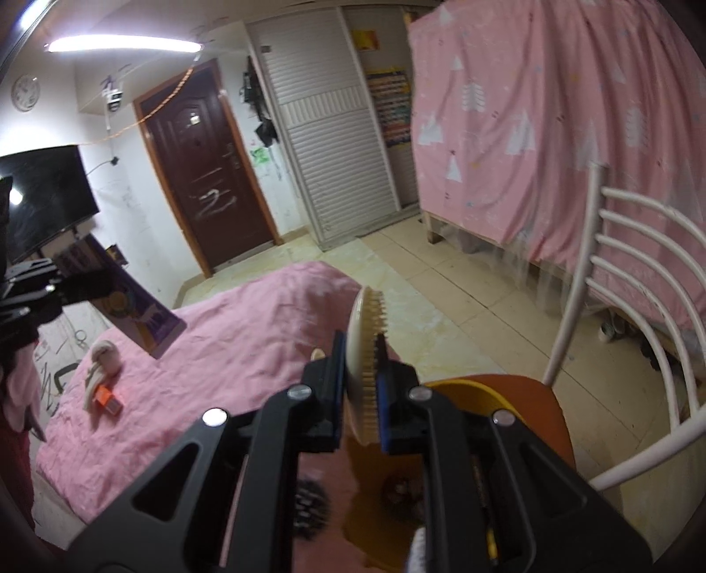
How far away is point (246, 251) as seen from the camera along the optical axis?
2.633 metres

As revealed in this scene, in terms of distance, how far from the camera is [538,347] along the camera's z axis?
0.933 meters

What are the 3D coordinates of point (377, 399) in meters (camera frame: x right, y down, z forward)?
(0.007, 0.041, 0.085)

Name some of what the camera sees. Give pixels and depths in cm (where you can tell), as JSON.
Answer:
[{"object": "cream hairbrush", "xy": [364, 335], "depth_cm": 10.4}, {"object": "small orange box", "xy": [108, 400]}, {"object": "pink cloth", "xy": [221, 335], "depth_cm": 29.0}, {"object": "orange chair seat", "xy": [534, 406], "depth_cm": 38.2}, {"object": "yellow bin", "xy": [463, 392], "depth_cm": 29.1}]

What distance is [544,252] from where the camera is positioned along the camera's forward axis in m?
0.942

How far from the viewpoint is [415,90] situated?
135.9 cm

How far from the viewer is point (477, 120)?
1.067 m

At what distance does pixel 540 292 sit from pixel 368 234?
151.2 centimetres

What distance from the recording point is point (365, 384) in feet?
0.306

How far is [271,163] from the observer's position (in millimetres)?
2310

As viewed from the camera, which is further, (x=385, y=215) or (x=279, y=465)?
(x=385, y=215)

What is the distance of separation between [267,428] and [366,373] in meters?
0.042

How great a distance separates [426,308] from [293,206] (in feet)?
5.911

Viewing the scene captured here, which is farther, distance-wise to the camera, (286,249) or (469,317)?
(286,249)

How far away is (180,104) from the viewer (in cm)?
175.0

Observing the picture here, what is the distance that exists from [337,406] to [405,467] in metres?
0.412

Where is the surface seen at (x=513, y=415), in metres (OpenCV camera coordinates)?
(0.047, 0.042, 0.064)

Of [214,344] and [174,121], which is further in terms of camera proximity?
[174,121]
